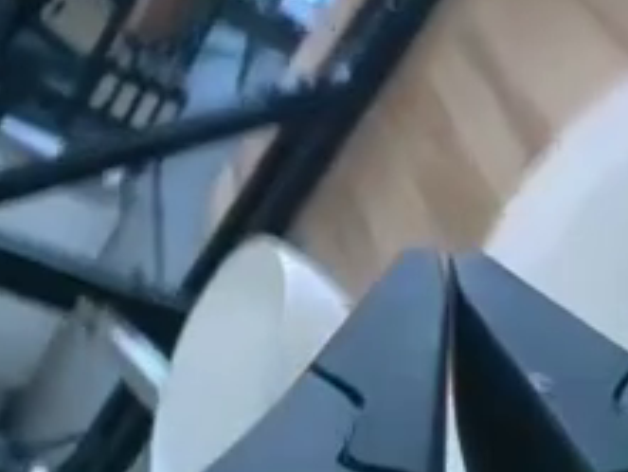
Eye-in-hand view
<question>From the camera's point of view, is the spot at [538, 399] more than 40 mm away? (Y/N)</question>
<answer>Y</answer>
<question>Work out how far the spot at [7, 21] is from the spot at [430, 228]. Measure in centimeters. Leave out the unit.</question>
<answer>159.4</answer>
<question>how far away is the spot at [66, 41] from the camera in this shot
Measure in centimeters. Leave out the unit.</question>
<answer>193.2</answer>
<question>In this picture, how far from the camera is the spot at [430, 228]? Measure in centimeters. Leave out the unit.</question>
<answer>50.9</answer>
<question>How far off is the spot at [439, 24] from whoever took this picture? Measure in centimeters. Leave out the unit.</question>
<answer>59.3</answer>
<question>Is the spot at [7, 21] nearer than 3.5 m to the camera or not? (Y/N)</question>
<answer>Y</answer>
